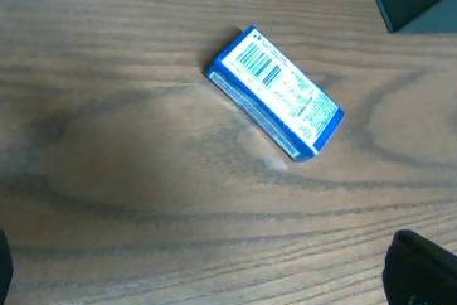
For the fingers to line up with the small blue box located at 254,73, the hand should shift 1.3 inches right.
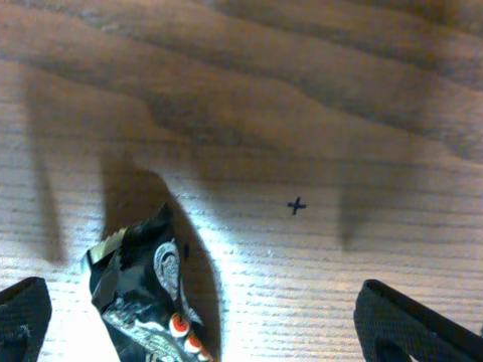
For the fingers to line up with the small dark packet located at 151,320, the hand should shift 0.5 inches left.
